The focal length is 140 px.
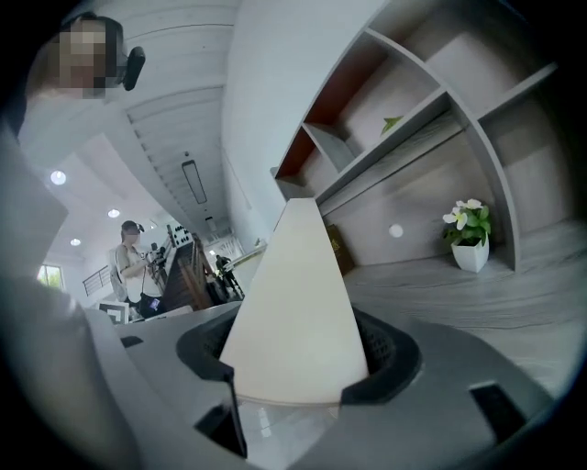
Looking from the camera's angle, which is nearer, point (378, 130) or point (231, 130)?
point (378, 130)

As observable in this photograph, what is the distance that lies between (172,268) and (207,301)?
2.935 meters

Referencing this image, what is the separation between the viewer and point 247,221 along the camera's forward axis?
2.170 meters

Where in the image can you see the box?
(299, 303)

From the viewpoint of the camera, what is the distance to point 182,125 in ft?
3.953

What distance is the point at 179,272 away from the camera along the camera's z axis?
320.2 centimetres

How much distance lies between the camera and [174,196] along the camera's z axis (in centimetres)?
222.8

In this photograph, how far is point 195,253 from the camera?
124.91 inches

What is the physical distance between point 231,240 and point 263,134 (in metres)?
4.566

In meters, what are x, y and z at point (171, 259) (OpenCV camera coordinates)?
(-4.499, 0.931, 4.115)

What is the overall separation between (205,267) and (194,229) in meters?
1.268

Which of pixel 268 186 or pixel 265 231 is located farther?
pixel 265 231

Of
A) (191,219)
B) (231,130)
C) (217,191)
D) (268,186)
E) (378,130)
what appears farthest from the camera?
(191,219)

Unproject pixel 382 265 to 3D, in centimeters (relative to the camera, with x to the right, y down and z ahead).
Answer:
(32.9, 11.7, 45.7)

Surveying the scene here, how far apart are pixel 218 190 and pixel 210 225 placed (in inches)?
51.87

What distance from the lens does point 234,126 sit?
1.145 meters

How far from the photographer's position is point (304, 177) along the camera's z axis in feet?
2.132

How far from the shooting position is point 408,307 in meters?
0.224
